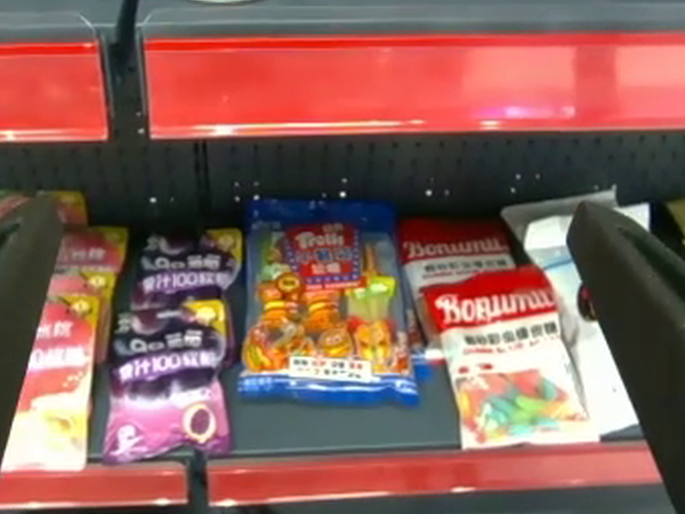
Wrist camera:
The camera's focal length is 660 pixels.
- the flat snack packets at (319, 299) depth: 62.7 cm
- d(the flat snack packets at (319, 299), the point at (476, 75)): 38.2 cm
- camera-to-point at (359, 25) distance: 26.1 cm
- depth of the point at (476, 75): 27.0 cm
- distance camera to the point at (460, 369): 61.2 cm
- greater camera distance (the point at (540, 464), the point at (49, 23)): The point at (540, 464)
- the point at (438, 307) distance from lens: 63.4 cm
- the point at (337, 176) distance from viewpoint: 71.1 cm
